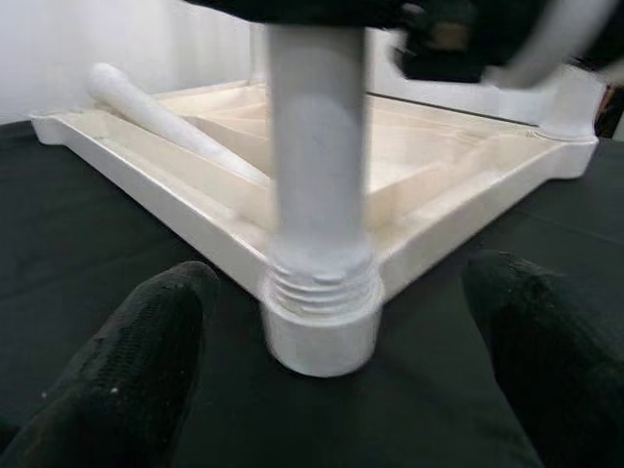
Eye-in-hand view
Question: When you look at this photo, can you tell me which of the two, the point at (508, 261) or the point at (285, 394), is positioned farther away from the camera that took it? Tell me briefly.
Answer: The point at (285, 394).

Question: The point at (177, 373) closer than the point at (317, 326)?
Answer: Yep.

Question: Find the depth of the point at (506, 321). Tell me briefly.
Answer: The point at (506, 321) sits about 7.9 cm away.

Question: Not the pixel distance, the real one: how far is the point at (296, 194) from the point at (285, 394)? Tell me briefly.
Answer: roughly 9.3 cm

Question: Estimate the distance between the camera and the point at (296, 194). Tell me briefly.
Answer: The depth is 14.7 cm.

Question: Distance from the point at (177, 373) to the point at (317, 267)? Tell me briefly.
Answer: My estimate is 9.3 cm.

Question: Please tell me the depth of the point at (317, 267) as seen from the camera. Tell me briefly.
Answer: The camera is 15.9 cm from the point at (317, 267).

